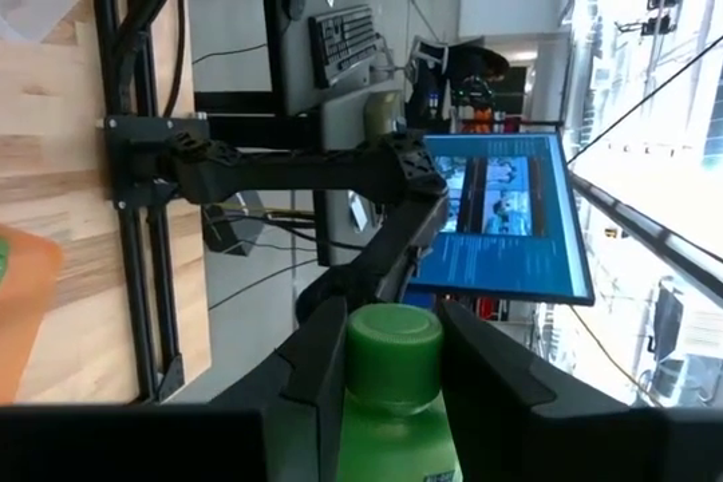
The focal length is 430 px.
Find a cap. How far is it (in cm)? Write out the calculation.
Location: (394, 342)
Edge pixels: (391, 411), (396, 304)
Size in pixels = sqrt((396 - 391)**2 + (411 - 304)**2) = 107 px
Actual size ~ 2.3 cm
Depth = focal length * actual size / size in pixels = 430 * 2.3 / 107 = 9.2 cm
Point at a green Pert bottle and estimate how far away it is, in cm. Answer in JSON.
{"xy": [396, 449], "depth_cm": 9.0}
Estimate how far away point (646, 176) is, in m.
3.865
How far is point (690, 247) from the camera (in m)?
2.468
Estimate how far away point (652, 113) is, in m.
4.124
